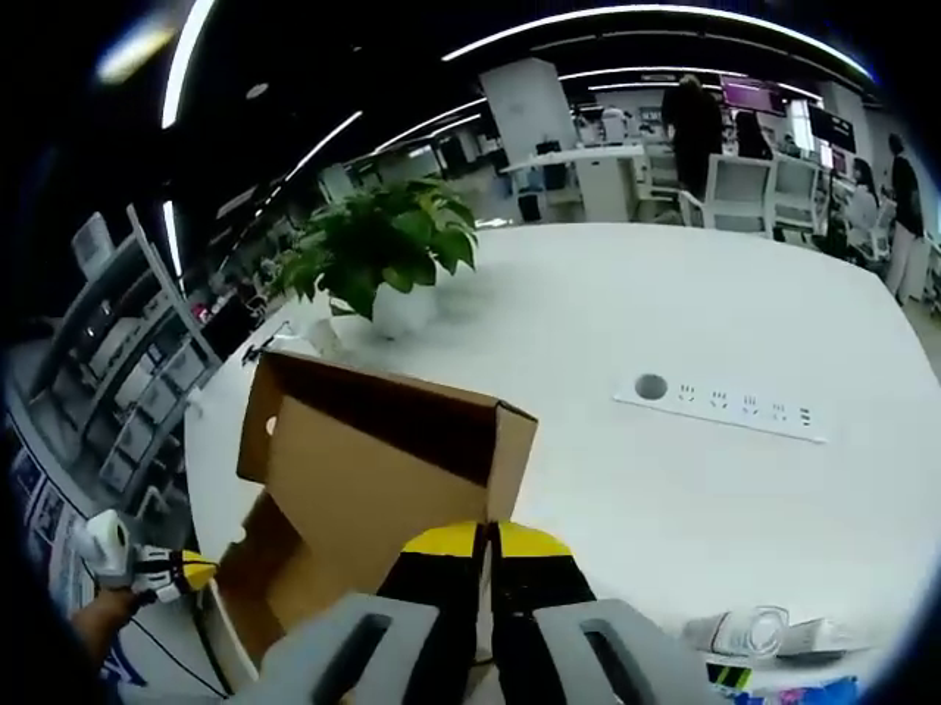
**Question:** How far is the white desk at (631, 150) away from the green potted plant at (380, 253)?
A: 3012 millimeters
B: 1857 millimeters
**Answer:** A

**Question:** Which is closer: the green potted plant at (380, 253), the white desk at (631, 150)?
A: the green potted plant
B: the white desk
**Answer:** A

